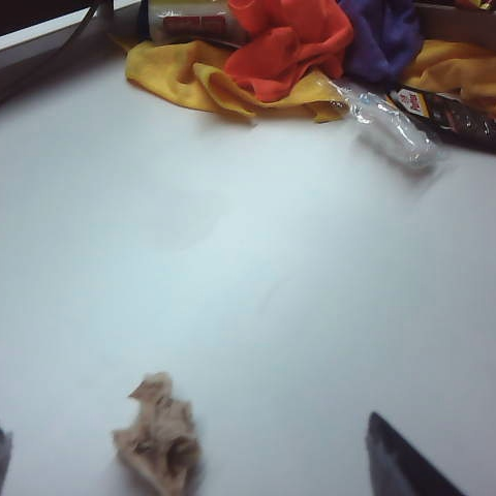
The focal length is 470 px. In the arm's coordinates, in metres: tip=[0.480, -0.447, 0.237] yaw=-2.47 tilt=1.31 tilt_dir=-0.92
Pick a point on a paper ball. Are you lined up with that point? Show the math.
Paper ball: pixel (158, 438)
Where the gripper would land if it went straight down: below the picture
Offset right in the picture ≈ -0.014 m
Offset up in the picture ≈ 0.066 m
Picture right, in the arm's axes = (cos(yaw), sin(yaw)) = (cos(-2.47), sin(-2.47)) = (-0.783, -0.622)
Picture up, in the arm's axes = (-sin(yaw), cos(yaw)) = (0.622, -0.783)
Move = offset right × picture right + offset up × picture up = -0.014 × (-0.783, -0.622) + 0.066 × (0.622, -0.783) = (0.052, -0.043) m
New position = tip + move = (0.480, -0.447) + (0.052, -0.043) = (0.532, -0.490) m
Distance to move = √(0.052² + (-0.043)²) = 0.067 m
Lined up (within 0.02 m)? 0.067 ≥ 0.02, so no
